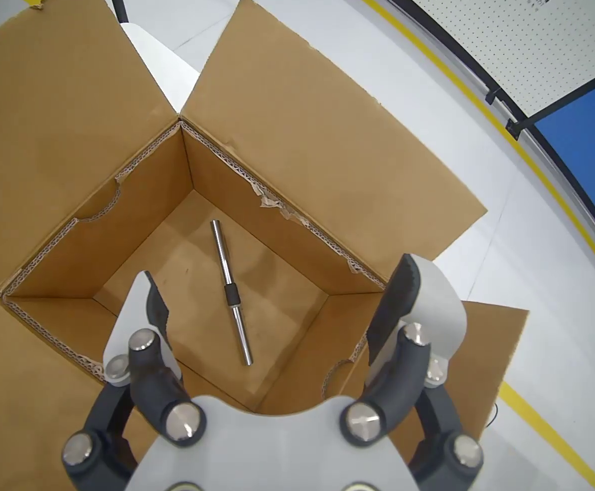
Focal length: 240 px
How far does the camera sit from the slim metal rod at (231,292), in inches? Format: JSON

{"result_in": 14}

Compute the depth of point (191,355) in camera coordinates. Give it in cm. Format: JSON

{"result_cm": 33}

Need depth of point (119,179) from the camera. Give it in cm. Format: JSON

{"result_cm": 21}

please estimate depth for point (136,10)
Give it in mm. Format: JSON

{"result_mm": 1018}

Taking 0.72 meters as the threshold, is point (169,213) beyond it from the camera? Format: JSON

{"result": false}

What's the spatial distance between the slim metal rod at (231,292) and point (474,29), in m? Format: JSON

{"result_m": 2.20}

